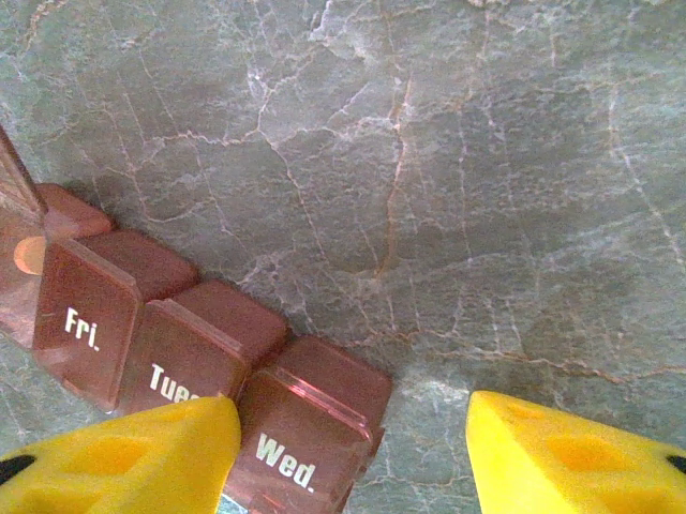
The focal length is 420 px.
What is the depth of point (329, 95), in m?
0.089
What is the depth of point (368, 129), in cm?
8.8
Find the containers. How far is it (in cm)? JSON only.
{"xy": [193, 359], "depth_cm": 8.9}
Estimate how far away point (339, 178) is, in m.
0.093
